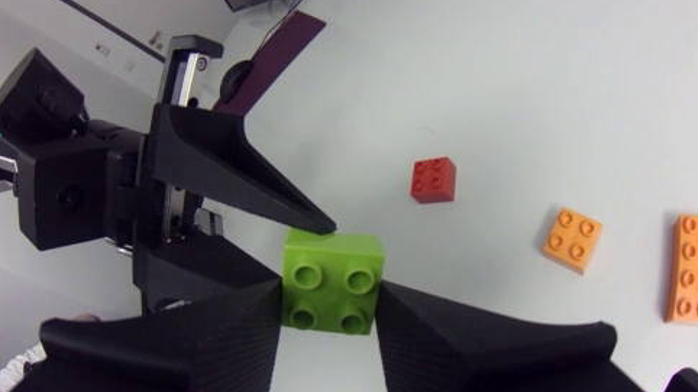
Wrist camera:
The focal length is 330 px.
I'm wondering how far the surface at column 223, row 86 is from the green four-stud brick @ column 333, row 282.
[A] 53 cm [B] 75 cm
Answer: [B]
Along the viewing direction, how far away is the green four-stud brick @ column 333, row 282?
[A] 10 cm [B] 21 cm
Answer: [A]
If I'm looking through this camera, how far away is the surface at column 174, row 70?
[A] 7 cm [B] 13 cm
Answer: [B]
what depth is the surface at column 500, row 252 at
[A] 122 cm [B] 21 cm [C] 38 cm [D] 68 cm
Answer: [B]
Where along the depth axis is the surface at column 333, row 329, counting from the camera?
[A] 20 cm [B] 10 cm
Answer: [B]
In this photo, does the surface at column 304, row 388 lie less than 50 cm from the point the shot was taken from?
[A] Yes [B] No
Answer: [A]
